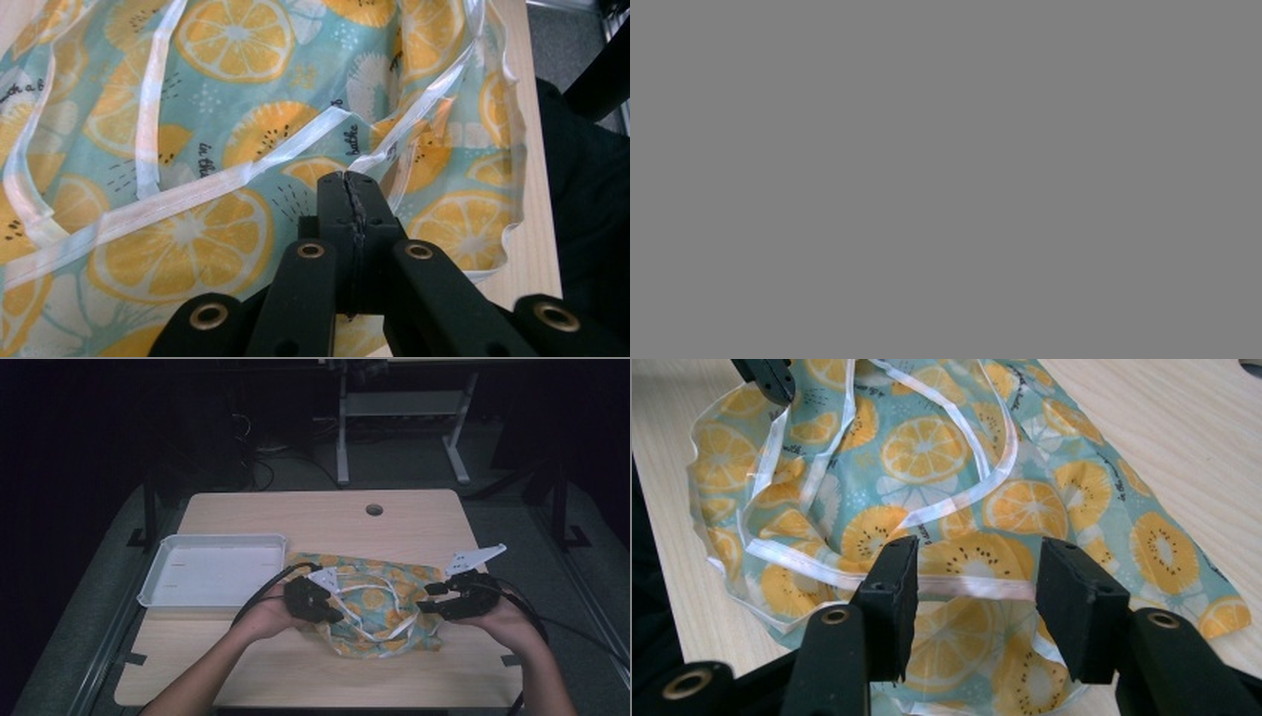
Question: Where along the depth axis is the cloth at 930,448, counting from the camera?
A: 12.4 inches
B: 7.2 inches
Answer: B

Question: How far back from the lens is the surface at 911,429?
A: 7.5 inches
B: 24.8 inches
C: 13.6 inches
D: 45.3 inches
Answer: A

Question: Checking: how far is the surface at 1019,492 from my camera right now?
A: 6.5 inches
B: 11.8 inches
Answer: A

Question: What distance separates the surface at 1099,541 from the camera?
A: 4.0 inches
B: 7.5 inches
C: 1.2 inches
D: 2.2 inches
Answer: B

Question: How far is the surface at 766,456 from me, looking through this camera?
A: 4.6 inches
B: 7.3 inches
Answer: B

